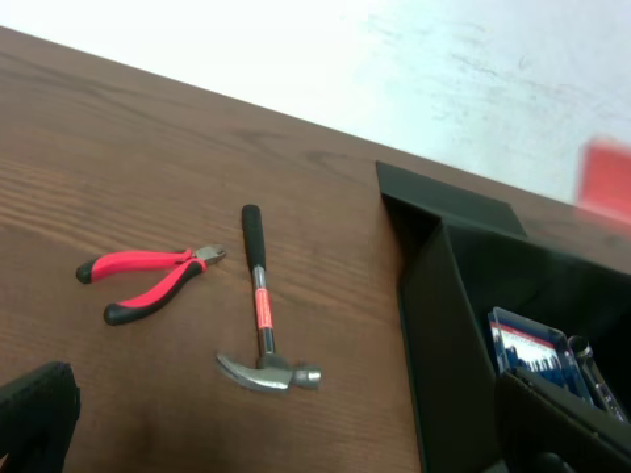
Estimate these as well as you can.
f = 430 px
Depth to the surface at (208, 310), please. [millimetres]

The depth of the surface at (208, 310) is 298 millimetres.

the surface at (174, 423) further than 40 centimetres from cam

no

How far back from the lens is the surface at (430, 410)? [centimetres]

The camera sees the surface at (430, 410) at a depth of 27.7 centimetres.

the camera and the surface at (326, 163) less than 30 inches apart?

yes

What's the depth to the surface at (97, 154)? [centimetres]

Measured from the camera, the surface at (97, 154) is 38.8 centimetres away.

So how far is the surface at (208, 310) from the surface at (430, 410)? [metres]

A string stretched from the surface at (208, 310) to the surface at (430, 410) would measure 0.162 metres.

